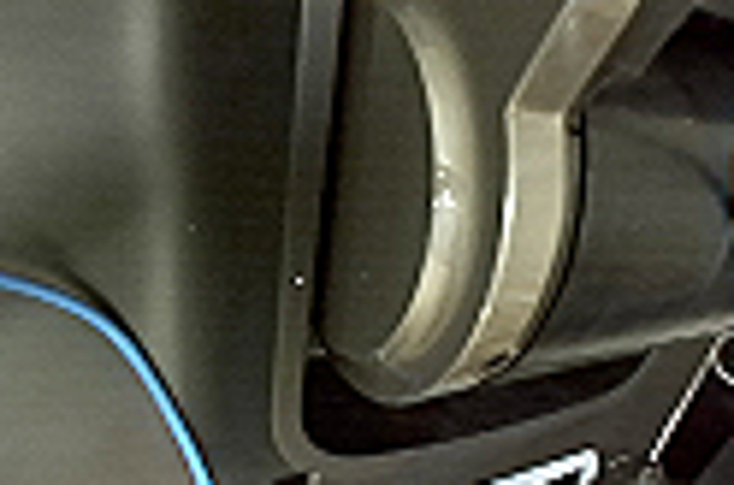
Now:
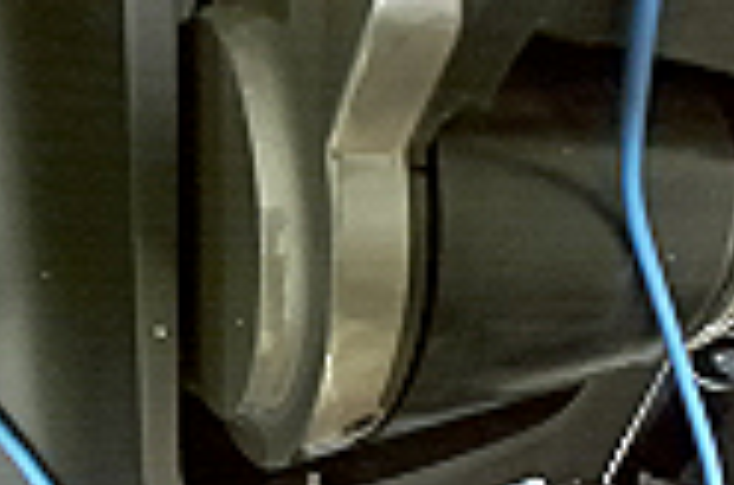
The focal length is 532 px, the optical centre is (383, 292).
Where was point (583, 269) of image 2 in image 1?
[693, 230]
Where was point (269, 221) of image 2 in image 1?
[442, 174]
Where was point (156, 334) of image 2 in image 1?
[296, 282]
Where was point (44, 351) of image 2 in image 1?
[187, 299]
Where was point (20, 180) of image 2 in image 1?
[181, 142]
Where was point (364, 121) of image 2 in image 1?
[540, 86]
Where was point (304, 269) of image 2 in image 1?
[472, 216]
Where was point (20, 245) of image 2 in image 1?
[176, 201]
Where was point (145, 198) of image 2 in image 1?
[302, 158]
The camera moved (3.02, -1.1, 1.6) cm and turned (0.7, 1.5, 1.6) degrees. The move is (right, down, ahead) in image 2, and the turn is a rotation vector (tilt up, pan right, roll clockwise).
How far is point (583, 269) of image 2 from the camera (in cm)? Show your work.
Same point in image 1: (693, 230)
Lens distortion: small
Corrected for the turn = (693, 230) rotated by (-0.7, -1.5, -1.6) degrees = (672, 229)
Parallax in x = 672 - 583 = 89 px
Pixels from centre = 672 - 383 = 289 px
Depth = (focal length · move right - pixels from centre · move ahead) / parallax = (532 · 3.02 - 289 · 1.6) / 89 = (1606.64 - 462.4) / 89 = 1144.24 / 89 = 12.9 cm
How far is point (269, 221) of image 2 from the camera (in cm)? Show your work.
Same point in image 1: (442, 174)
Lens distortion: small
Corrected for the turn = (442, 174) rotated by (-0.7, -1.5, -1.6) degrees = (425, 180)
Parallax in x = 425 - 269 = 156 px
Pixels from centre = 425 - 383 = 42 px
Depth = (focal length · move right - pixels from centre · move ahead) / parallax = (532 · 3.02 - 42 · 1.6) / 156 = (1606.64 - 67.2) / 156 = 1539.44 / 156 = 9.9 cm
